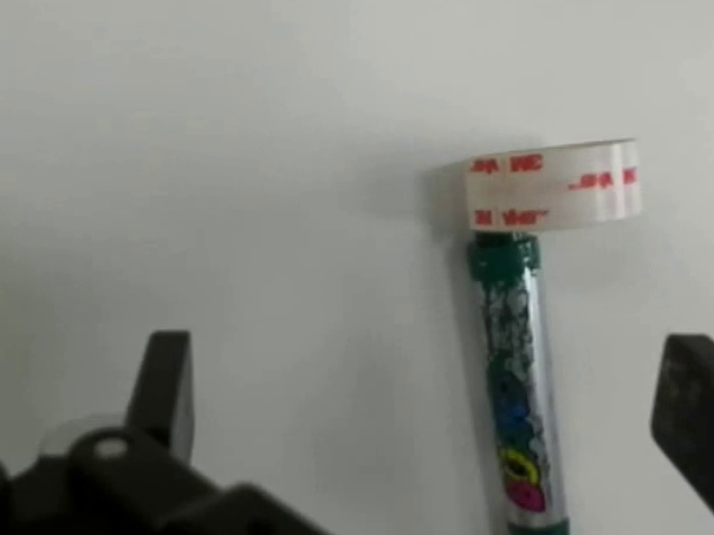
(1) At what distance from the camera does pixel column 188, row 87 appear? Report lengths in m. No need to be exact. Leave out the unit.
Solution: 0.23
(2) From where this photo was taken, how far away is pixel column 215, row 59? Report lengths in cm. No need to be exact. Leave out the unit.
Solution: 23
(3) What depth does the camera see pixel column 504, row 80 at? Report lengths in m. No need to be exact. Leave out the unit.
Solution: 0.25
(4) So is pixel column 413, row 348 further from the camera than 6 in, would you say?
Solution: Yes.
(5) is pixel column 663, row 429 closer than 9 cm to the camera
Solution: No.
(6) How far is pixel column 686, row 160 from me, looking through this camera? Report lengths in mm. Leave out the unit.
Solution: 263
